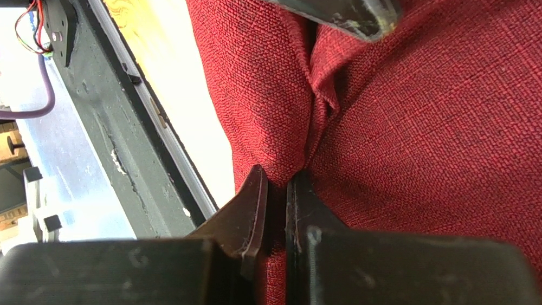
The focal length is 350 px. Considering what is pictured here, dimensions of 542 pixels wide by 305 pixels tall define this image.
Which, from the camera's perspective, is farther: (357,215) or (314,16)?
(357,215)

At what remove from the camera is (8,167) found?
3265mm

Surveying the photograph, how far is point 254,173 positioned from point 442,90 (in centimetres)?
6.8

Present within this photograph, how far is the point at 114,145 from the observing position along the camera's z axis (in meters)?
0.319

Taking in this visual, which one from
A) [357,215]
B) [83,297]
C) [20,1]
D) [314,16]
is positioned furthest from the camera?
[20,1]

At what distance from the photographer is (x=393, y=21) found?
0.248ft

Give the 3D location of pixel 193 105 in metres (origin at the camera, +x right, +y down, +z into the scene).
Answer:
(-0.046, -0.028, 0.208)

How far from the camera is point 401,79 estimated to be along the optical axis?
104 mm

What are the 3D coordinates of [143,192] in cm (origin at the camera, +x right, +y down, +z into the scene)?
(-10.8, 3.3, 29.8)

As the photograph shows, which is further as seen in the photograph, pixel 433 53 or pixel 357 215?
pixel 357 215

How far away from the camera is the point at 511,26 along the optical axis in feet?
0.266

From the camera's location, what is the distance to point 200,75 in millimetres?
193

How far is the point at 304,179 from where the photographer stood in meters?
0.123

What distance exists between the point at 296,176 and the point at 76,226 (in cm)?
55.4

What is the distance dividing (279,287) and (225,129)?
0.062 meters

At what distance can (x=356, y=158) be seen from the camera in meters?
0.125

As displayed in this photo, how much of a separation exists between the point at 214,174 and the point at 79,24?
21.6cm

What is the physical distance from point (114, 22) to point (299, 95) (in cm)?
21.5

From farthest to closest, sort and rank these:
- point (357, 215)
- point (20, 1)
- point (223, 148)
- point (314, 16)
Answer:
point (20, 1), point (223, 148), point (357, 215), point (314, 16)

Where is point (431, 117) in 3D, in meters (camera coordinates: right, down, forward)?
(0.047, -0.010, 0.101)

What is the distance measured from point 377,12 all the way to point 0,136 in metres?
4.298

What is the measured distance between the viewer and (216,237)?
0.256ft

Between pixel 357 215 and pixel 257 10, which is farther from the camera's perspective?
pixel 357 215
